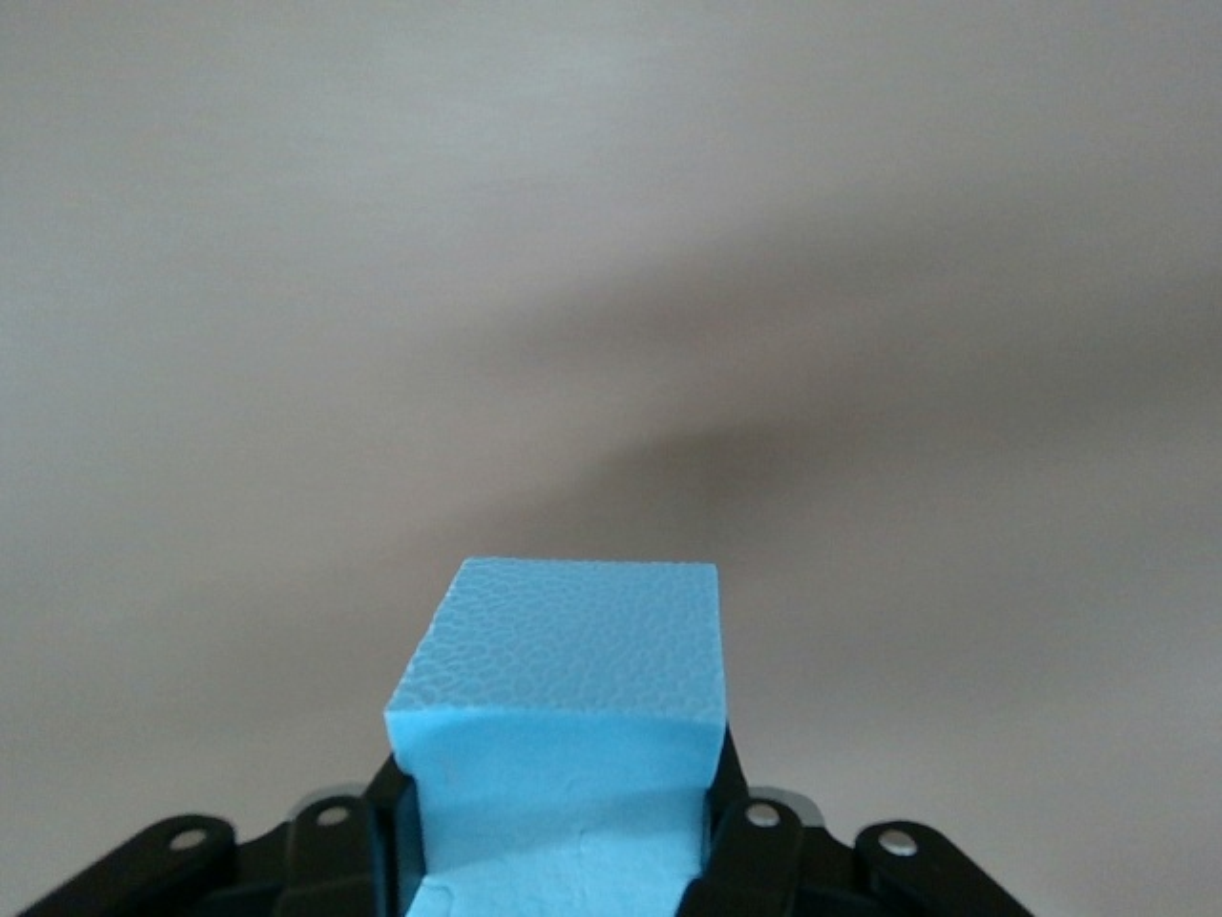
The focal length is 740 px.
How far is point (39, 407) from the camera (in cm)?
32.1
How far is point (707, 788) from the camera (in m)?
0.13
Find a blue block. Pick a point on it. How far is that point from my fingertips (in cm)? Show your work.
Where the fingertips would meet: at (570, 746), depth ≈ 16.4 cm
Blue block: at (558, 705), depth ≈ 12.7 cm
Forward = object depth − fingertip depth = 12.7 − 16.4 = -3.7 cm
Right of the fingertips ≈ 0.0 cm
Down from the fingertips ≈ -2.1 cm
Distance = √(forward² + right² + down²) = √((-3.7)² + 0.0² + (-2.1)²) = 4.3 cm
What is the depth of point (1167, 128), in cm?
28.1
